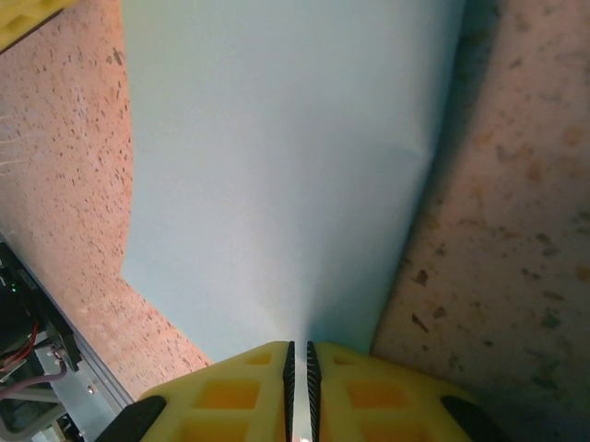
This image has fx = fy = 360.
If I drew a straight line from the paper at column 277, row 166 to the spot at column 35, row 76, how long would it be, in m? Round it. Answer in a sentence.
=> That's roughly 0.15 metres.
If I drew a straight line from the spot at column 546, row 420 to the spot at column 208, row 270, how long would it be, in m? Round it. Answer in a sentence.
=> That's roughly 0.09 metres.
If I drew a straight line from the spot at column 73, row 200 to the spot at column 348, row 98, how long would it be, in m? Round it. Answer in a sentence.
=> That's roughly 0.18 metres.
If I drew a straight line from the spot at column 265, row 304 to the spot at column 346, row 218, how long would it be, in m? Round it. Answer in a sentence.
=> That's roughly 0.04 metres.
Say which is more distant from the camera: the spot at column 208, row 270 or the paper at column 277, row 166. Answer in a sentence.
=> The farther one is the spot at column 208, row 270.
